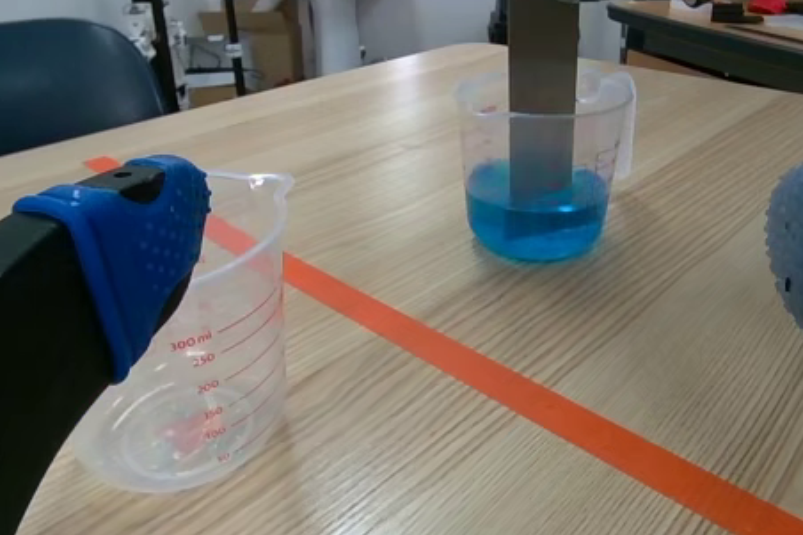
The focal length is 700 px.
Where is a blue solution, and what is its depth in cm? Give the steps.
Position in the image: (560, 226)
Edges: (467, 205), (605, 220)
Span in pixels = sqrt((605 - 467)^2 + (220 - 205)^2) = 139 px
True span ≈ 7.4 cm
Distance = focal length * true span / span in pixels = 700 * 7.4 / 139 = 37.3 cm
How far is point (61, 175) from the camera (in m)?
0.501
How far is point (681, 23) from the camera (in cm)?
98.4
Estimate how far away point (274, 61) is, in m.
2.550
